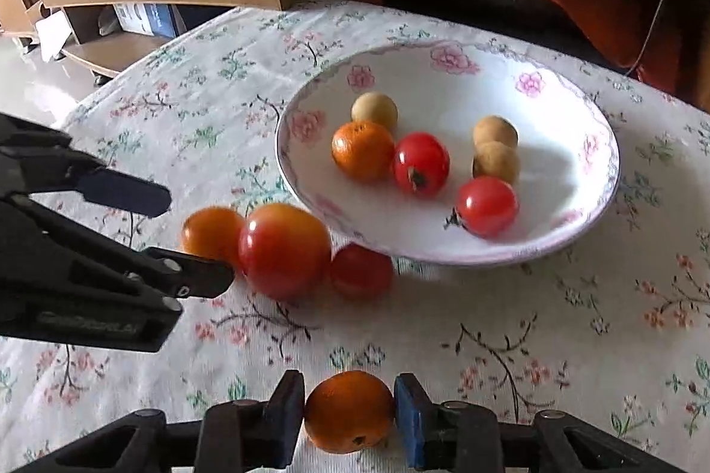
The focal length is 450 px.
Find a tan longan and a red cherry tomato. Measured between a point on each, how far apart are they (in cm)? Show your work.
Tan longan: pixel (492, 128), depth ~ 22.1 cm
Red cherry tomato: pixel (421, 161), depth ~ 20.7 cm
Difference across the image ~ 4.8 cm
Depth difference = 22.1 - 20.7 = 1.4 cm
Straight-line distance = sqrt(difference across the image**2 + depth difference**2) = sqrt(4.8**2 + 1.4**2) = 5.0 cm
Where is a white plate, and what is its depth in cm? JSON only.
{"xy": [445, 85], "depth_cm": 27.0}
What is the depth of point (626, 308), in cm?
18.3
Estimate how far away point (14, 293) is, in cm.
9.5
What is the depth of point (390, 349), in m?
0.192
